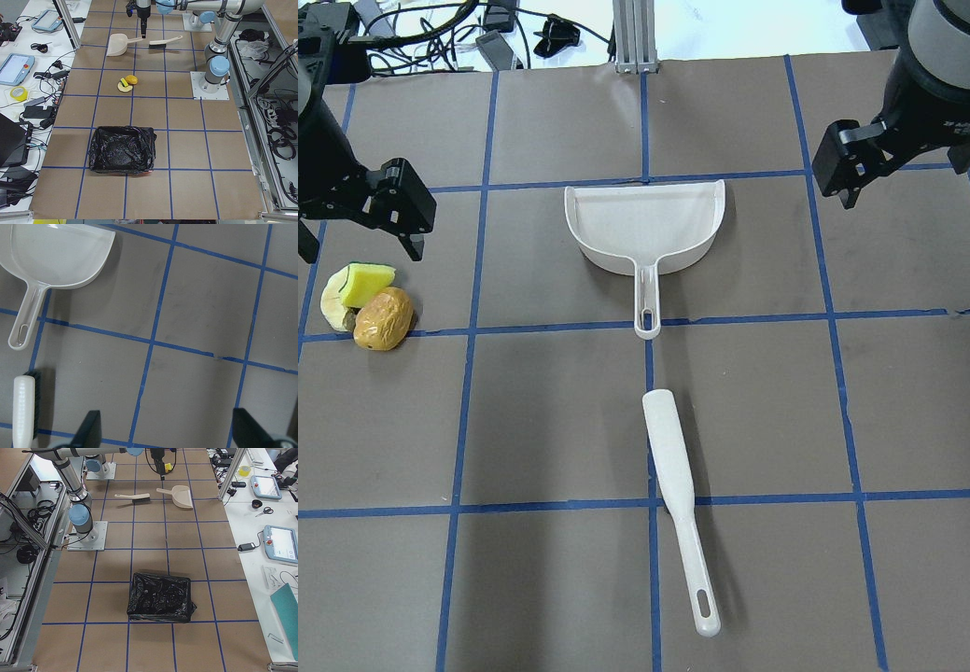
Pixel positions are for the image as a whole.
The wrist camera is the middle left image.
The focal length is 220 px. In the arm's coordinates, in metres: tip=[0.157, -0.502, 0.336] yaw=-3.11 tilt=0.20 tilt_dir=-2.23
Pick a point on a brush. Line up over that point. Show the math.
Brush: at (23, 411)
Where the gripper would land: (136, 371)
Error right in the picture ≈ -0.221 m
Error up in the picture ≈ -0.065 m
Picture right, in the arm's axes = (cos(yaw), sin(yaw)) = (cos(-3.11), sin(-3.11)) = (-1.000, -0.032)
Picture up, in the arm's axes = (-sin(yaw), cos(yaw)) = (0.032, -1.000)
Move = error right · picture right + error up · picture up = -0.221 · (-1.000, -0.032) + (-0.065) · (0.032, -1.000) = (0.219, 0.072) m
Target = tip + move = (0.157, -0.502) + (0.219, 0.072) = (0.376, -0.430) m
Length of the move = √(0.219² + 0.072²) = 0.231 m
Lined up before the move (within 0.02 m)? 0.231 ≥ 0.02, so no
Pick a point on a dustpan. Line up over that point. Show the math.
Dustpan: at (56, 256)
Where the gripper would land: (136, 371)
Error right in the picture ≈ -0.173 m
Error up in the picture ≈ 0.253 m
Picture right, in the arm's axes = (cos(yaw), sin(yaw)) = (cos(-3.11), sin(-3.11)) = (-1.000, -0.032)
Picture up, in the arm's axes = (-sin(yaw), cos(yaw)) = (0.032, -1.000)
Move = error right · picture right + error up · picture up = -0.173 · (-1.000, -0.032) + 0.253 · (0.032, -1.000) = (0.181, -0.247) m
Target = tip + move = (0.157, -0.502) + (0.181, -0.247) = (0.338, -0.749) m
Length of the move = √(0.181² + (-0.247)²) = 0.306 m
Lined up before the move (within 0.02 m)? 0.306 ≥ 0.02, so no
